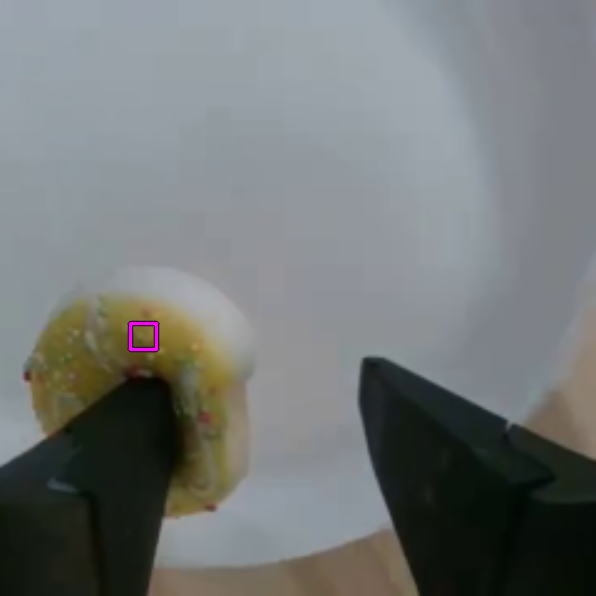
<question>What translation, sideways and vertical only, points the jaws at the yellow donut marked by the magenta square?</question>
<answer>Left: 2.5cm, up: 1.8cm</answer>
